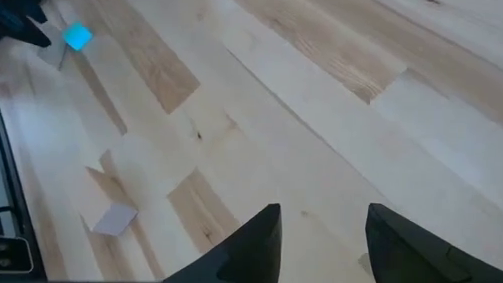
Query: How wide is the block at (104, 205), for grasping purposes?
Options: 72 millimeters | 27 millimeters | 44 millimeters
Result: 44 millimeters
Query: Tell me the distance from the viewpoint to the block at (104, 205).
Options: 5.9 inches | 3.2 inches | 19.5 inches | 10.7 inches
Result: 10.7 inches
